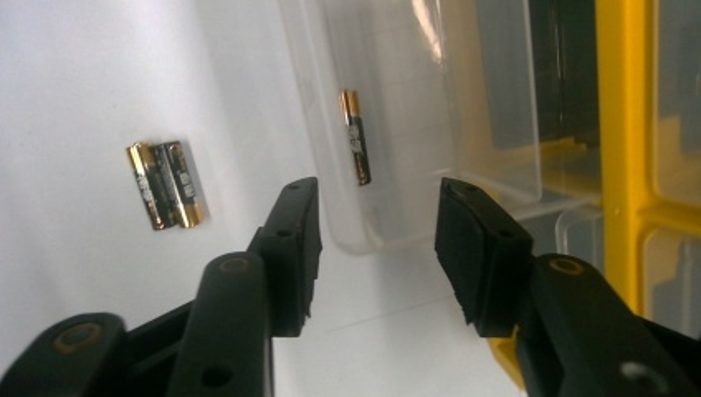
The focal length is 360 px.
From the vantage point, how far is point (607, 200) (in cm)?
12.5

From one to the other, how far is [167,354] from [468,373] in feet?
0.873

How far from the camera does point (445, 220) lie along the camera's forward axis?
0.102 metres

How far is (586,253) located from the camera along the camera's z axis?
0.138 metres

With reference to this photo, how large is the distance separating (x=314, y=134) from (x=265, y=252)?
0.494 ft

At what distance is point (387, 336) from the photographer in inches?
10.14

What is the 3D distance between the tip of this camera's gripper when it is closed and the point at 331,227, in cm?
12.3

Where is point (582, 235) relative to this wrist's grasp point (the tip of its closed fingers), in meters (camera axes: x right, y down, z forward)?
(0.081, 0.008, 0.025)

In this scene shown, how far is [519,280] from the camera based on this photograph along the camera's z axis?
7.6 centimetres

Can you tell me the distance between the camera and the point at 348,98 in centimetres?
20.9

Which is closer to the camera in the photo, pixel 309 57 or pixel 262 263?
pixel 262 263

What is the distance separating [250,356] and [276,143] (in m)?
0.177

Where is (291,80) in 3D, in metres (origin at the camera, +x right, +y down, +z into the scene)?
(-0.034, -0.069, 0.209)

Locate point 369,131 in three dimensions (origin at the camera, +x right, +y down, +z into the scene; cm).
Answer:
(1.2, -4.1, 22.2)

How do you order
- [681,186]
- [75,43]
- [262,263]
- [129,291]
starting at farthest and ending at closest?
1. [129,291]
2. [75,43]
3. [681,186]
4. [262,263]

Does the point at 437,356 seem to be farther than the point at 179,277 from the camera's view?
Yes

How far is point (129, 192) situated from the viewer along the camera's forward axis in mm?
209

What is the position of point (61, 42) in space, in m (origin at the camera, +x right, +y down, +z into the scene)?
(-0.151, -0.082, 0.187)

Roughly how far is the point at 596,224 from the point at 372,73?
141 mm

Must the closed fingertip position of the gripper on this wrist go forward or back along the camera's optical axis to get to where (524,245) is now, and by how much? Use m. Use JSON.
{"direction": "back", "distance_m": 0.038}

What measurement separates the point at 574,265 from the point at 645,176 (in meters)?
0.072

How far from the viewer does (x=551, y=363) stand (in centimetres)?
6.6

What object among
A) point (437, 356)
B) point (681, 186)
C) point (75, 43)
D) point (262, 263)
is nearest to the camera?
point (262, 263)

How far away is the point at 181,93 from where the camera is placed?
20.2 cm

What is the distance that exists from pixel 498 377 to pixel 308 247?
0.262 metres

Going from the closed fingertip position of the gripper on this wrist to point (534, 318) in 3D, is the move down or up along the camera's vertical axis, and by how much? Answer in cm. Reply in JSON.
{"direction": "down", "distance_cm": 1.7}

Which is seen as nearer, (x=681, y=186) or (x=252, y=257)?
(x=252, y=257)
